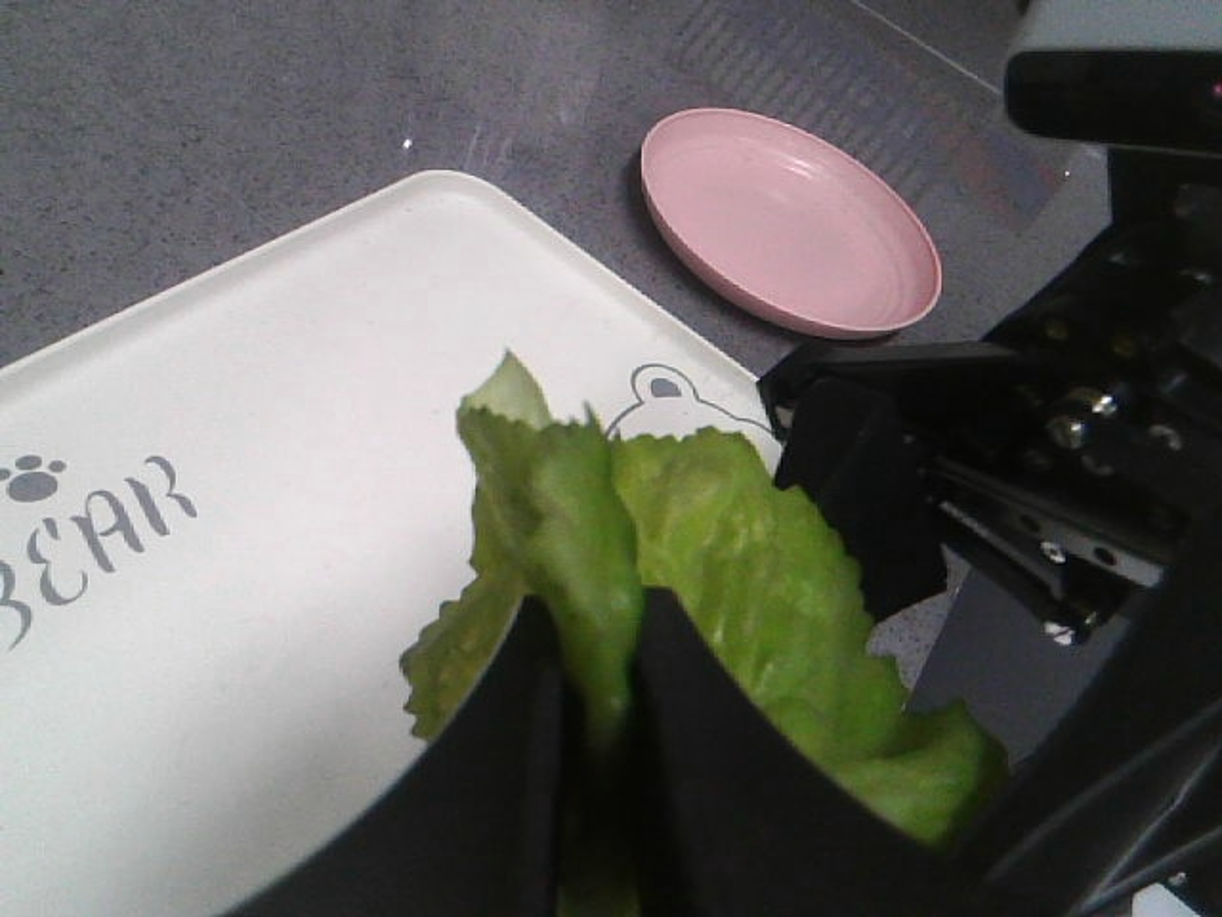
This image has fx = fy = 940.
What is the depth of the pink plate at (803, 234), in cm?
55.5
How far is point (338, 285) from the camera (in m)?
0.435
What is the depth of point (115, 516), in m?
0.331
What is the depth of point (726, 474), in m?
0.147
